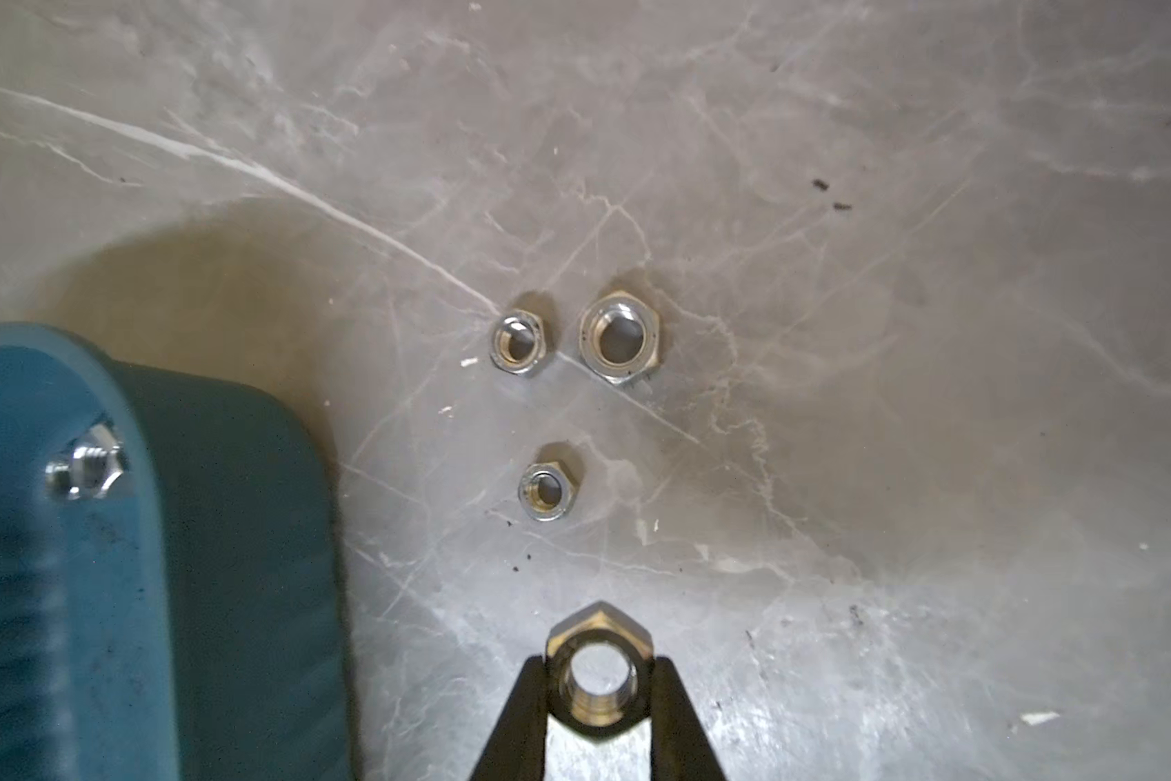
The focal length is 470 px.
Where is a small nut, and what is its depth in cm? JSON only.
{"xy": [545, 490], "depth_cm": 15.3}
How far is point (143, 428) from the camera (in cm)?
10.7
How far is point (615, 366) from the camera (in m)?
0.14
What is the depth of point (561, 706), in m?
0.10
